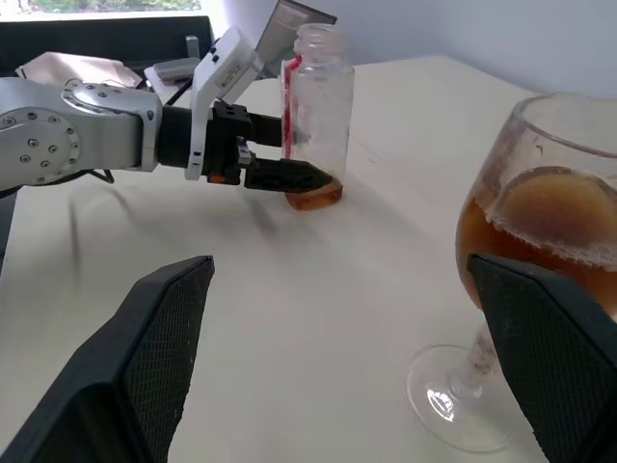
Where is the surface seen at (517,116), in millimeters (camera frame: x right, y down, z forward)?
(87, -47, 153)

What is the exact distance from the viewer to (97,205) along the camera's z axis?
0.381m

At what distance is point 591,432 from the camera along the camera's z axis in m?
0.061

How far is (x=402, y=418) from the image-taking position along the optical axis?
0.227 metres

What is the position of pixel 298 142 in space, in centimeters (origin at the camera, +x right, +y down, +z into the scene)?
(-0.4, -8.4, 35.1)

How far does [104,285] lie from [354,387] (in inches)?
8.18

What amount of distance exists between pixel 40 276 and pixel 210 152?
0.171m

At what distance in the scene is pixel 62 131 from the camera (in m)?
0.263

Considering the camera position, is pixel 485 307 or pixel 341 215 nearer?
pixel 485 307

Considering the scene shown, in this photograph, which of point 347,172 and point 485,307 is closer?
point 485,307

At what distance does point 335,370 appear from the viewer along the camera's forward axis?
0.250 meters

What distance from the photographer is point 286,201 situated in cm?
39.8

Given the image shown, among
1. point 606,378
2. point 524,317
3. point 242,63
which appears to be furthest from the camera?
point 242,63

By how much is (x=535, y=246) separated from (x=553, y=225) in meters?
0.010

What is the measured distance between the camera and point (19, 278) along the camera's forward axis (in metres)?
0.304

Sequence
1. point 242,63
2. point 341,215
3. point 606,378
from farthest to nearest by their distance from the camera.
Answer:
1. point 341,215
2. point 242,63
3. point 606,378

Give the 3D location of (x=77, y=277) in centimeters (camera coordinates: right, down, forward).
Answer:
(-18.3, 3.6, 30.7)

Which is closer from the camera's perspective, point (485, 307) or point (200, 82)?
point (485, 307)

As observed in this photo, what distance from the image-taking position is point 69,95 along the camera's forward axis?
277 mm

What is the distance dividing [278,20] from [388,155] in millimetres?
810

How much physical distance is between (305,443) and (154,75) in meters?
1.028

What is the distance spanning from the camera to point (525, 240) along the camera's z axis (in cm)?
14.5

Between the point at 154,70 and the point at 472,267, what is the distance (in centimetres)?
109.1
